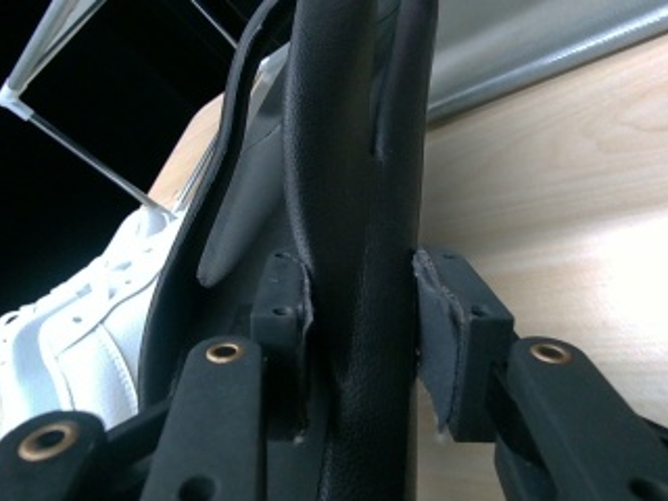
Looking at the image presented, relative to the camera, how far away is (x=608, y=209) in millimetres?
175

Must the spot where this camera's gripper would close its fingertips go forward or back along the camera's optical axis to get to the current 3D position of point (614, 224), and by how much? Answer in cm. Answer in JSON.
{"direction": "forward", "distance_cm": 5.8}

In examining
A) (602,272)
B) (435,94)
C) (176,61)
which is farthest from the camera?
(176,61)

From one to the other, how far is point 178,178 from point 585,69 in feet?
1.631

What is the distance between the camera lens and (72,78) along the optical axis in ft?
4.357

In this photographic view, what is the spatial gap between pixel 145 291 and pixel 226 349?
0.164 meters

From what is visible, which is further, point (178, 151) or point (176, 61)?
point (176, 61)

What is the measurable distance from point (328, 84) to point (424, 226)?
14.8 cm

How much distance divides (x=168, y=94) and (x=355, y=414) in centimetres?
166.6

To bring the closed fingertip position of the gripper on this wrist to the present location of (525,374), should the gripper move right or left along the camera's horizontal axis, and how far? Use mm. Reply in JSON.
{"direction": "right", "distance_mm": 22}

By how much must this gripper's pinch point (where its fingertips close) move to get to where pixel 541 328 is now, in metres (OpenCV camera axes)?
(0.070, 0.020, 0.054)

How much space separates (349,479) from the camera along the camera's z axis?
0.076 metres

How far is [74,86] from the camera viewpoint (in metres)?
1.333

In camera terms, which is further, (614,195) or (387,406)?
(614,195)

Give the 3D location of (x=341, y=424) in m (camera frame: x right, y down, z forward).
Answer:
(0.001, 0.031, 0.080)

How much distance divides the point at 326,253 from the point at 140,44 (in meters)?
1.668

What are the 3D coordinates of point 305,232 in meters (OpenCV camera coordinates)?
(-0.006, -0.004, 0.095)

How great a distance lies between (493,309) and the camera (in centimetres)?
7.5

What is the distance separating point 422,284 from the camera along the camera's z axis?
9.2cm

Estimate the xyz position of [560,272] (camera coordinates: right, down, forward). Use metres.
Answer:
(0.086, 0.008, 0.174)

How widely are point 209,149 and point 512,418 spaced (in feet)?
1.816

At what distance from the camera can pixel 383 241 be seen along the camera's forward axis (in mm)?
101

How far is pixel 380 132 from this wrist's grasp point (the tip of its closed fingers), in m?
0.042

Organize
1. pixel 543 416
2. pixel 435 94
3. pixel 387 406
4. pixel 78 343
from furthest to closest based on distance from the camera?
pixel 435 94, pixel 78 343, pixel 387 406, pixel 543 416

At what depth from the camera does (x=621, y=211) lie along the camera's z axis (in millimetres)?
172

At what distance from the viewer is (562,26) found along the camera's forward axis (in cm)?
24.2

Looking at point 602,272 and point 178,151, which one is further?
point 178,151
